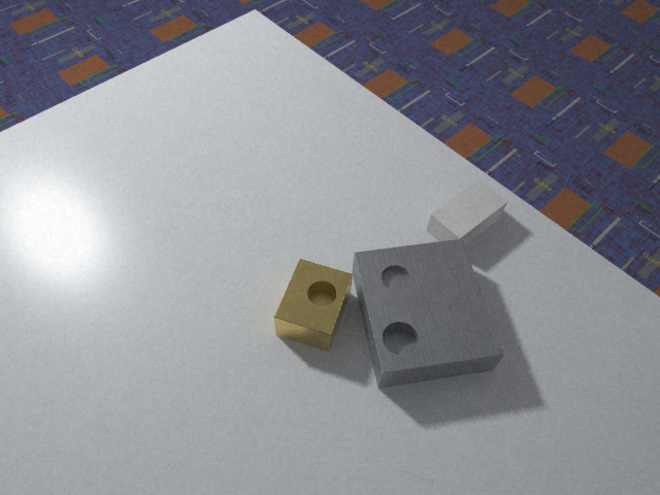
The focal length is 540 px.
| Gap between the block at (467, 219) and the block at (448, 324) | 6 mm |
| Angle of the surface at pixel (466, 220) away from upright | 90° |
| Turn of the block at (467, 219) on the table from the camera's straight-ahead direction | 47° |
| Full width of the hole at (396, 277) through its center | 29 mm |
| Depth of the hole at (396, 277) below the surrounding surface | 7 mm |
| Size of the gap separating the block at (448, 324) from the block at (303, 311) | 6 mm |
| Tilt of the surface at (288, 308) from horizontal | 0° |
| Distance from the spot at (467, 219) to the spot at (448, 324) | 134 mm |
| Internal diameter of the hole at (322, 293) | 28 mm |
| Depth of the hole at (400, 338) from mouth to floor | 15 mm |
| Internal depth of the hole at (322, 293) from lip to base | 17 mm |
